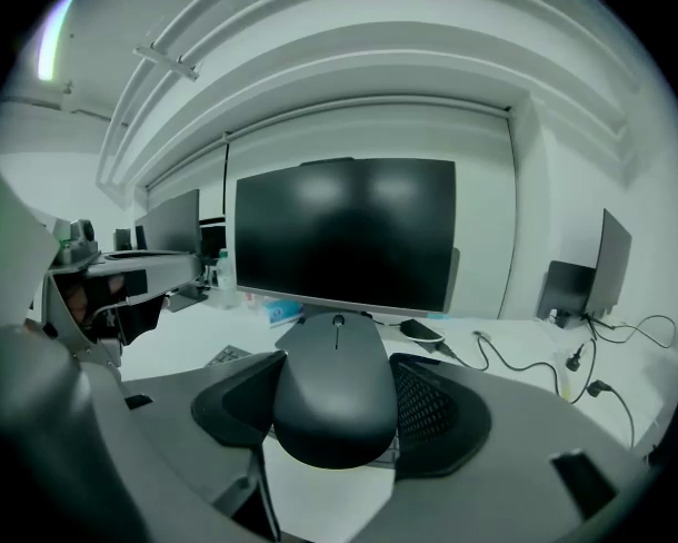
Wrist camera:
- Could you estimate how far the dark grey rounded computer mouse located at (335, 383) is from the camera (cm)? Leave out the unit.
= 6.9
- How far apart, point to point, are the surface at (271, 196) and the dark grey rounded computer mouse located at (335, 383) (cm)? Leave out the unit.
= 40.9
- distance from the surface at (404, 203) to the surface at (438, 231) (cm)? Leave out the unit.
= 8.6
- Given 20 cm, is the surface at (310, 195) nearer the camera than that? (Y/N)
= N
